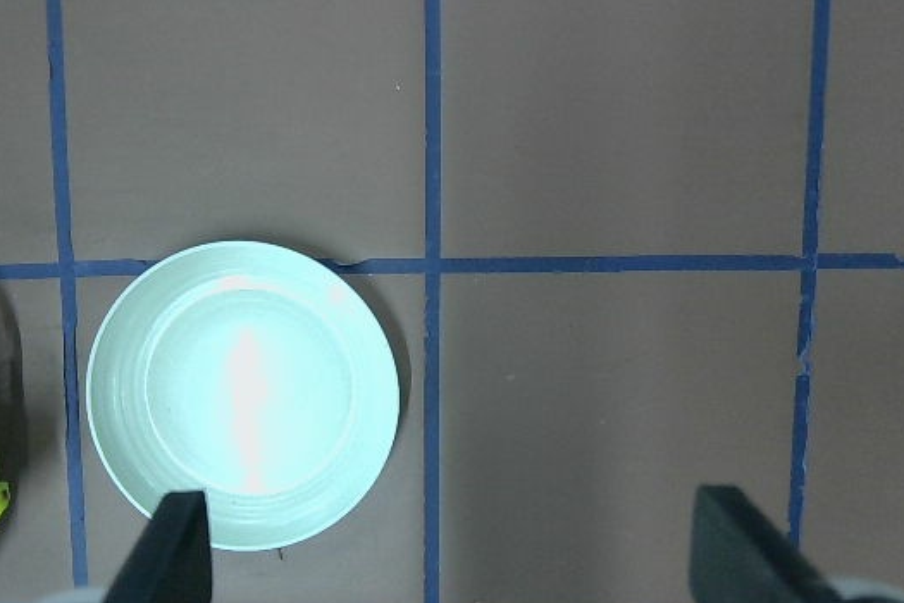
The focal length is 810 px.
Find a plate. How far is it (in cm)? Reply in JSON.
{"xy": [241, 372], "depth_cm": 52.3}
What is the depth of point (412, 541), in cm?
53.7
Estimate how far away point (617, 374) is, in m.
0.52
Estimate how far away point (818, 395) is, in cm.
52.0
